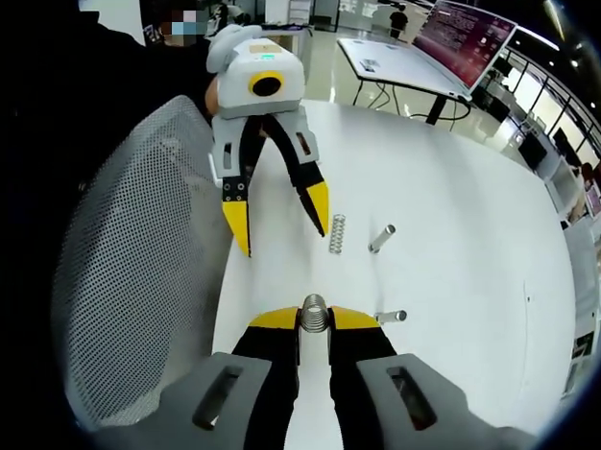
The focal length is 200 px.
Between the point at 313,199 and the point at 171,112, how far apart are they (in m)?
0.191

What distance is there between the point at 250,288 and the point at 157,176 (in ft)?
0.550

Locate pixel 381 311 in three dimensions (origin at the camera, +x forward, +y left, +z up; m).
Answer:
(0.216, -0.097, -0.105)

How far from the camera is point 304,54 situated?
1.636m

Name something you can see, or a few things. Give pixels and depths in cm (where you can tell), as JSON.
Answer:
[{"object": "spring", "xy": [316, 313], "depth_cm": 11.3}, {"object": "grey mesh chair", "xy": [137, 253]}]

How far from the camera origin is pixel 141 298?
0.494 feet

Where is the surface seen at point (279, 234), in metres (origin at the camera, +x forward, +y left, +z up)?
(0.265, 0.027, -0.013)

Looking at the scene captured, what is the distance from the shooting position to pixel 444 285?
0.227 meters

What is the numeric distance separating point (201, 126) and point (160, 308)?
22.2 centimetres

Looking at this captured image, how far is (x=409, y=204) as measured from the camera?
293mm

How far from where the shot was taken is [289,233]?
26.6 centimetres

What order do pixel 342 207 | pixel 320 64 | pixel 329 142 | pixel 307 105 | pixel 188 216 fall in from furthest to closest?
pixel 320 64, pixel 307 105, pixel 329 142, pixel 342 207, pixel 188 216

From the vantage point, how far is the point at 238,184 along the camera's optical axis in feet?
0.534

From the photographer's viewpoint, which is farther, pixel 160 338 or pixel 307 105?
pixel 307 105

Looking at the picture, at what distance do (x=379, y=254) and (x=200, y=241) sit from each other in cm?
23.4

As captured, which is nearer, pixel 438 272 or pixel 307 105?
pixel 438 272

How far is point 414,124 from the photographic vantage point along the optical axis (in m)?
0.420

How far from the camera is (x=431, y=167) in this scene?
0.342 metres
